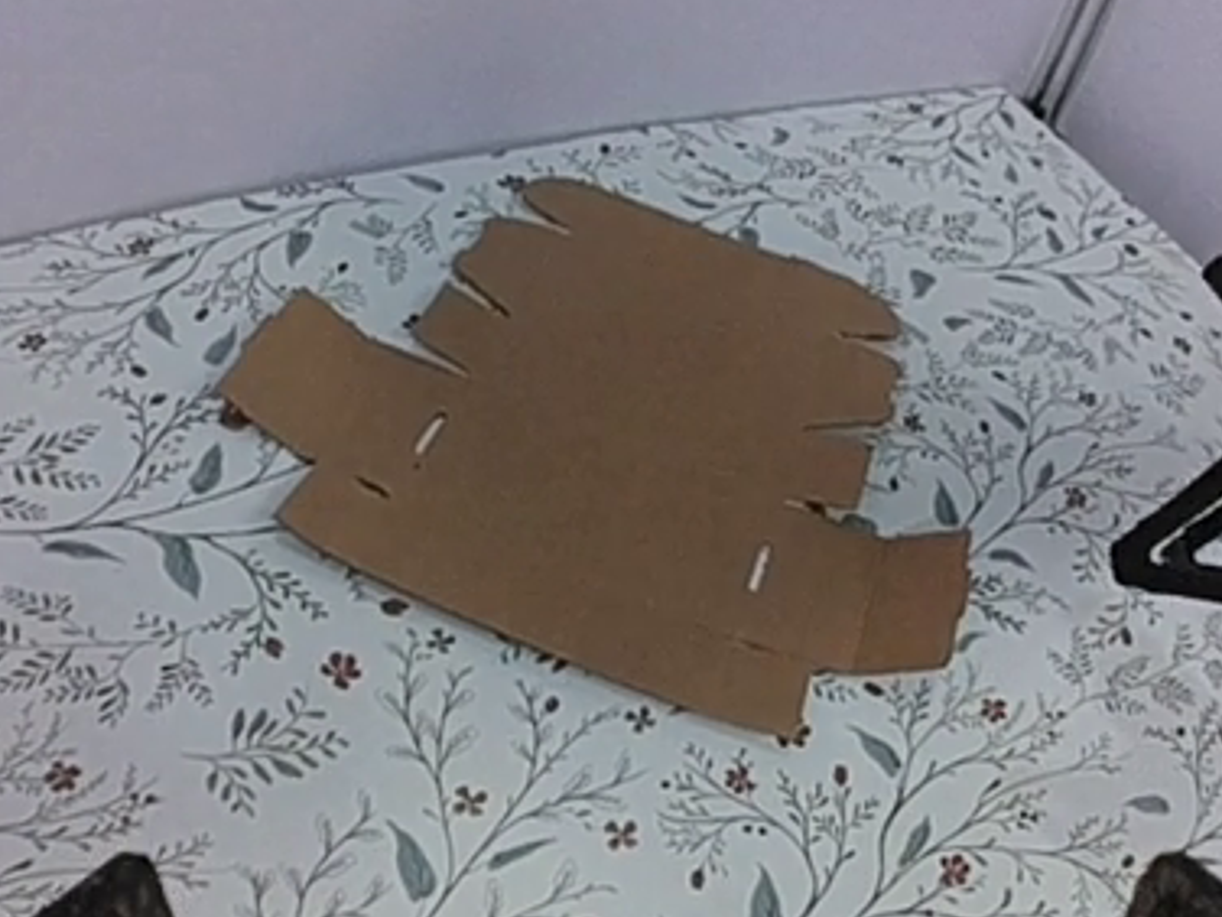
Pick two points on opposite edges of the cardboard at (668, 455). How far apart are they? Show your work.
Physical size ≈ 37.8 cm
Opposite edges: (283, 309), (967, 569)
Apparent size = sqrt((967 - 283)^2 + (569 - 309)^2) = 732 px
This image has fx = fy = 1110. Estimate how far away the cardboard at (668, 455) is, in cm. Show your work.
Distance = focal length * physical size / apparent size = 1110 * 37.8 / 732 = 57.3 cm
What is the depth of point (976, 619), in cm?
53.2
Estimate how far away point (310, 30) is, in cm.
59.3
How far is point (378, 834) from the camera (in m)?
0.401
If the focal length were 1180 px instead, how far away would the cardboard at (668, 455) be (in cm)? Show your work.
Distance = focal length * physical size / apparent size = 1180 * 37.8 / 732 = 60.9 cm
